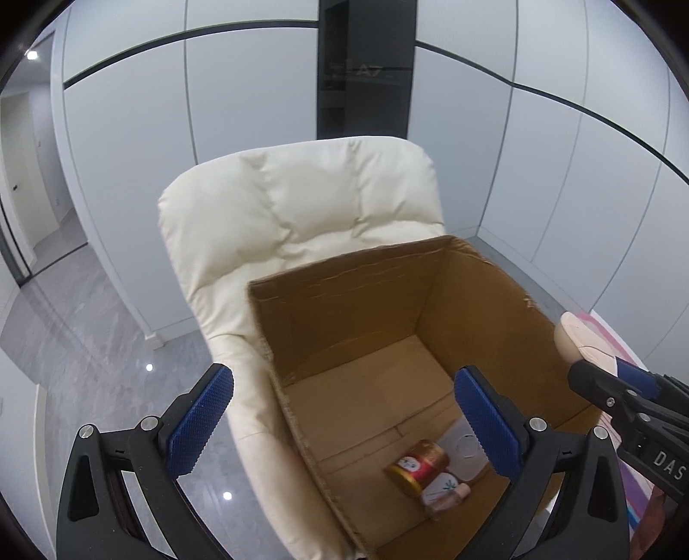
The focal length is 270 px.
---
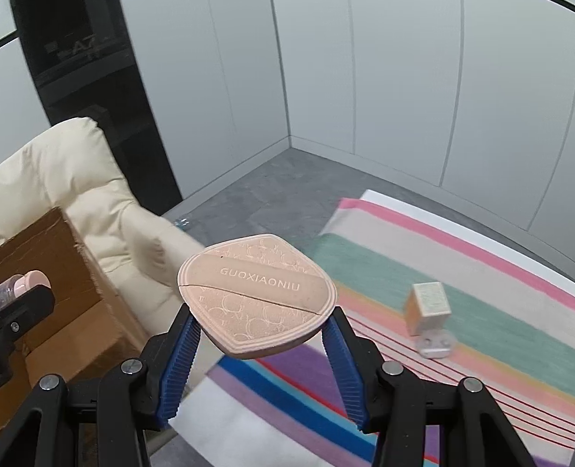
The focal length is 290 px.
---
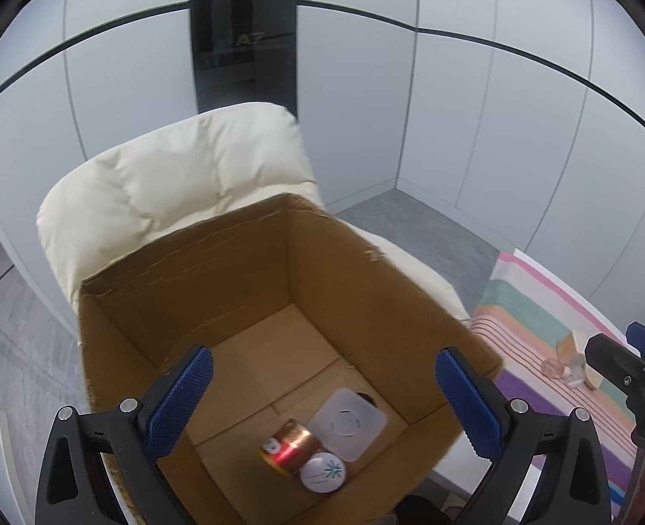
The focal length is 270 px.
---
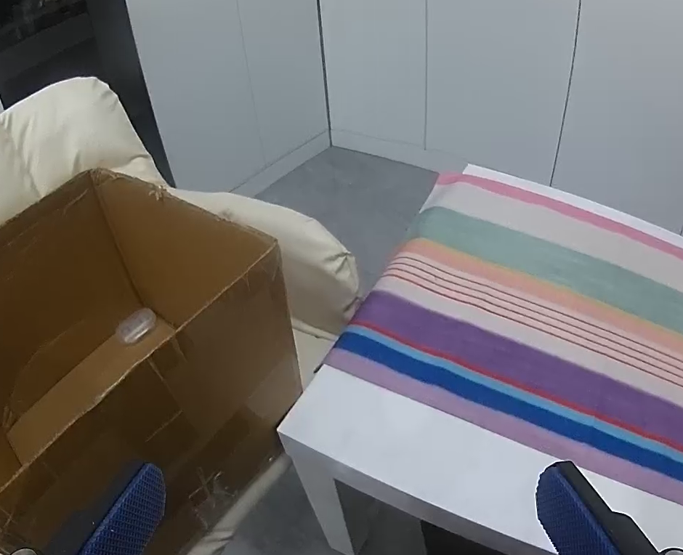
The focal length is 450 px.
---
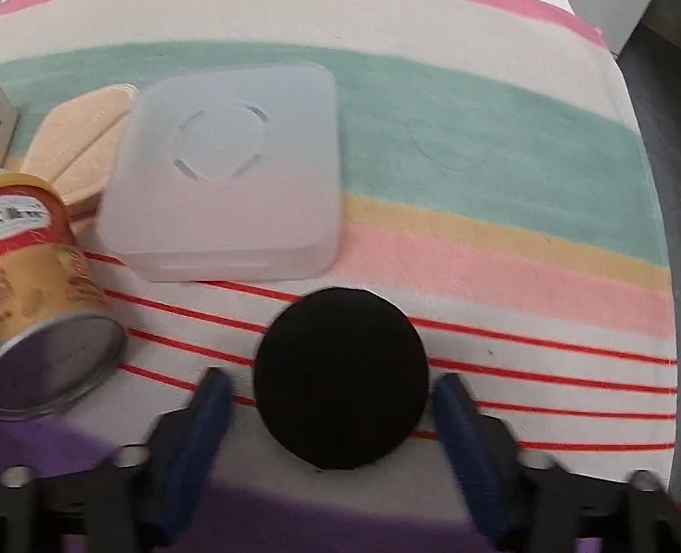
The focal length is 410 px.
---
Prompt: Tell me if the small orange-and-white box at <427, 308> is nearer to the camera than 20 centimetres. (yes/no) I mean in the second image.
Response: No.

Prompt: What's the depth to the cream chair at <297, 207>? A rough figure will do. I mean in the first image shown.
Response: 41 centimetres.

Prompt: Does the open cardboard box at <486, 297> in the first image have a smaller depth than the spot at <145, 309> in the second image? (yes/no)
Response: Yes.

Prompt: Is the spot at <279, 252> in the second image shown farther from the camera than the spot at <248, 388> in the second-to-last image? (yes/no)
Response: No.

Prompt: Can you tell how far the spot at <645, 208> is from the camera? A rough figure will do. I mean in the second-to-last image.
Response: 116 centimetres.

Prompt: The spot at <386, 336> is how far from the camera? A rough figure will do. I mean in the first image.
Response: 44 centimetres.

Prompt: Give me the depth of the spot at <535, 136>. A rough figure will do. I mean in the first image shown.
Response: 93 centimetres.

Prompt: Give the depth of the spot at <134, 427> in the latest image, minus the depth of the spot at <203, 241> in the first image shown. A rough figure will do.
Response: -20 centimetres.

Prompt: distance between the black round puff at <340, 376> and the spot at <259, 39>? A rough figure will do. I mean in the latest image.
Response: 17 centimetres.

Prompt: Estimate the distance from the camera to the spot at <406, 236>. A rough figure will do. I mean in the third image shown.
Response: 129 centimetres.

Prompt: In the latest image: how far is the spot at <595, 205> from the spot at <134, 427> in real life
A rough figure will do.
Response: 20 centimetres.

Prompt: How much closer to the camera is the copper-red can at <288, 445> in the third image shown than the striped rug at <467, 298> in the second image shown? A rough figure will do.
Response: 13 centimetres.

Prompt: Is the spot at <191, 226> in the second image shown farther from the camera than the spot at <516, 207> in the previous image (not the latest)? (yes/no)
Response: Yes.

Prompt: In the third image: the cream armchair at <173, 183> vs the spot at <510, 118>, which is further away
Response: The spot at <510, 118>.

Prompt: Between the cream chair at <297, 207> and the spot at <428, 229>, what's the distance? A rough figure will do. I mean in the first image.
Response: 26 centimetres.

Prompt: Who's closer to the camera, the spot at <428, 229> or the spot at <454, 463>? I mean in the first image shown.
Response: The spot at <454, 463>.

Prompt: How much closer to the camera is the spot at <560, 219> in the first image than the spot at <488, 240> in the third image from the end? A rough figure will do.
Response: 27 centimetres.

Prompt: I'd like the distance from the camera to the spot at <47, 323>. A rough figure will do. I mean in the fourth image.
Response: 45 centimetres.

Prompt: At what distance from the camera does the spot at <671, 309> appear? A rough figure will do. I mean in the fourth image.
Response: 45 centimetres.

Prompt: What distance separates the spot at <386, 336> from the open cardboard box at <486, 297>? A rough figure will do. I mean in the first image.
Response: 18 centimetres.

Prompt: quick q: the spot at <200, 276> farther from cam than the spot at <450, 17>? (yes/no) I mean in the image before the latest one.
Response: No.

